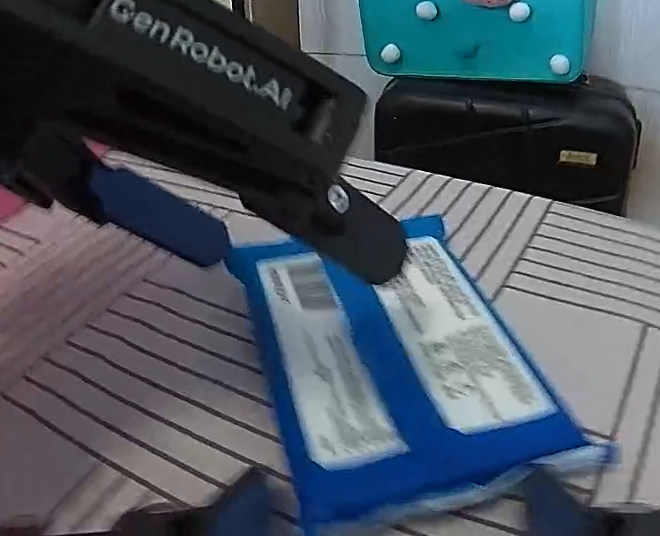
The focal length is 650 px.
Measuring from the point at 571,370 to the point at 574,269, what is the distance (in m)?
0.062

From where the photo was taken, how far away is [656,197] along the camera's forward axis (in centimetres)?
98.4

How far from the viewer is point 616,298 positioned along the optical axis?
22.8 centimetres

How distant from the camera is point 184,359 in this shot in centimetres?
21.1

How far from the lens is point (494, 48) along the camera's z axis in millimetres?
806

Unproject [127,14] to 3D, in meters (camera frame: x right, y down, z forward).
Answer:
(-0.033, -0.041, 0.097)

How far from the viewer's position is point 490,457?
0.512 ft

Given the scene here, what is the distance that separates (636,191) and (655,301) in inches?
34.17

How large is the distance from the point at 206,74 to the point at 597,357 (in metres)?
0.157

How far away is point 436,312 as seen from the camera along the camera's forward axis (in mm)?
205

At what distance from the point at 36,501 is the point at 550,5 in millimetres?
788

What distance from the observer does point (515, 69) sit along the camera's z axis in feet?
2.656

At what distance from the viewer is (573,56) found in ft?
2.536

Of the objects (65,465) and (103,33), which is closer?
(103,33)

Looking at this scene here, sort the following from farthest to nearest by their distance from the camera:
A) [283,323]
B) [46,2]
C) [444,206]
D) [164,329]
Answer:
[444,206] > [164,329] > [283,323] > [46,2]

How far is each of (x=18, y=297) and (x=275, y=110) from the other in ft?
0.604

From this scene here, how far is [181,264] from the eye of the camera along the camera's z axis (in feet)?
0.856

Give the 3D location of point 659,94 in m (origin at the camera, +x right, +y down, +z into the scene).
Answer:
(0.496, -0.278, 0.898)

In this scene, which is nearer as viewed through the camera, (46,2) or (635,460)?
(46,2)

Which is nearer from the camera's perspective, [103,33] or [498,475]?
[103,33]

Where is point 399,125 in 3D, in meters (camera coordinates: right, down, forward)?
(0.090, -0.191, 0.863)

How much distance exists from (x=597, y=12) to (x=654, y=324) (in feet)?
2.716

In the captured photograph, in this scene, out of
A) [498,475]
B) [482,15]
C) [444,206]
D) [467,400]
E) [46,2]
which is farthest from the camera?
[482,15]
